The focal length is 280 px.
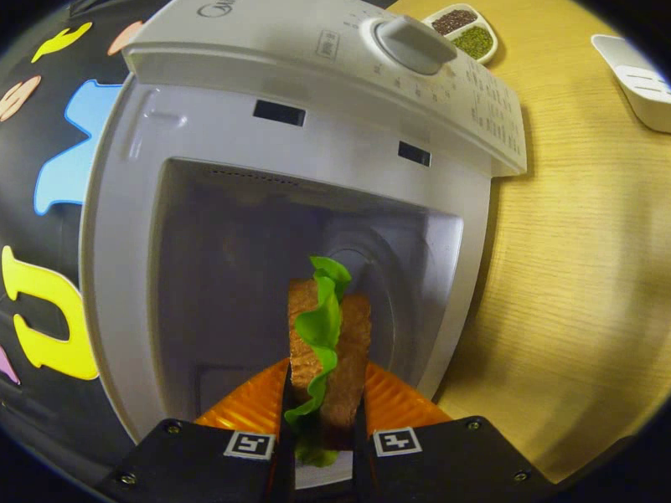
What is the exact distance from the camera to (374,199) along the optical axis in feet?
0.463

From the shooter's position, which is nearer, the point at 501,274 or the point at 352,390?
the point at 352,390

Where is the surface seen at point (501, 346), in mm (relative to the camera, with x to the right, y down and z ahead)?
(133, 85, 171)

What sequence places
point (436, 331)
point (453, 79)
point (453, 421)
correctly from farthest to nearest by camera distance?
point (436, 331)
point (453, 79)
point (453, 421)

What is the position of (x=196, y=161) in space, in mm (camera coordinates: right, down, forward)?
(-53, -40, 88)

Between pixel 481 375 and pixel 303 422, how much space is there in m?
0.168

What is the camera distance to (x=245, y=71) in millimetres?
72

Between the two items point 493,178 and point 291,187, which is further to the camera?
point 493,178

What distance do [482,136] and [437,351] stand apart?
16.6cm

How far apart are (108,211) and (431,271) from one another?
19.3 cm

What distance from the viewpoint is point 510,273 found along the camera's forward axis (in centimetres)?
17.5

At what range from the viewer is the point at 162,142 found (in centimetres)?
8.1

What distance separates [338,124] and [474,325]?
19.7cm

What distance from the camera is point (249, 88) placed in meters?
0.083

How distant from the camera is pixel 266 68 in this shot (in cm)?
7.1

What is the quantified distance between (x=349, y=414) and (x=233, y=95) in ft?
0.512

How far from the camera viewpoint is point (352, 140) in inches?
4.42

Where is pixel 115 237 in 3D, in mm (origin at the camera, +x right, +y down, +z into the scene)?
(-87, -6, 79)

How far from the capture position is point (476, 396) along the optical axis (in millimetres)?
178

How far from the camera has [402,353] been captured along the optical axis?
197mm

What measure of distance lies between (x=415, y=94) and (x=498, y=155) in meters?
0.071

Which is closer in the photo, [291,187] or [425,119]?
[425,119]

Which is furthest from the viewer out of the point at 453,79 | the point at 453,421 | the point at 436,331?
the point at 436,331
